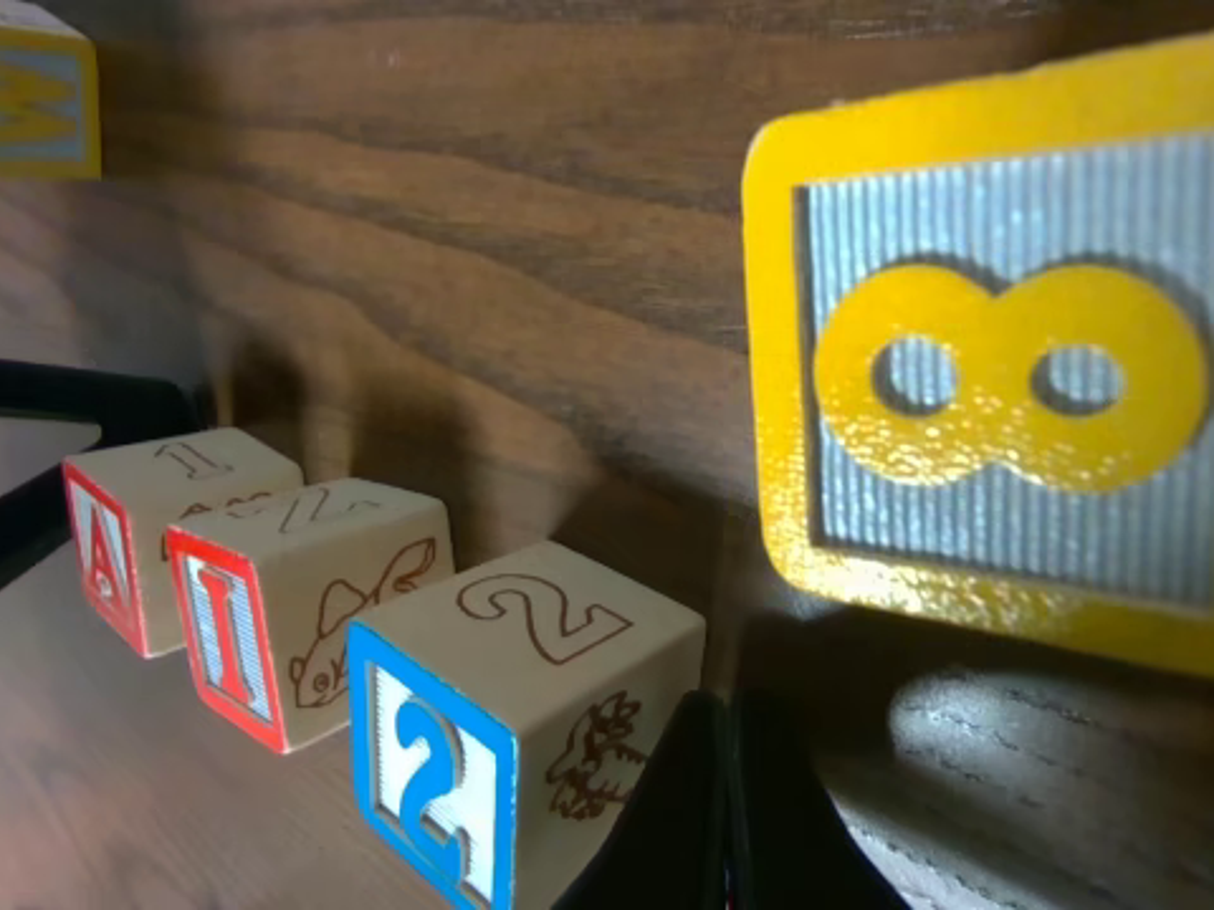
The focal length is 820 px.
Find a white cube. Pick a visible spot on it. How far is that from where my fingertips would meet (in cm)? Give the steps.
Where the fingertips would meet: pixel (713, 752), depth ≈ 9.5 cm
White cube: pixel (529, 661), depth ≈ 8.6 cm
Ahead = object depth - fingertip depth = 8.6 - 9.5 = -0.9 cm
Right of the fingertips ≈ -1.9 cm
Down from the fingertips ≈ -1.3 cm
Total distance = √(ahead² + right² + down²) = √((-0.9)² + (-1.9)² + (-1.3)²) = 2.5 cm
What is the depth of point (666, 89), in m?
0.087
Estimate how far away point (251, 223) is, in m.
0.148
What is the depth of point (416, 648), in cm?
8.6
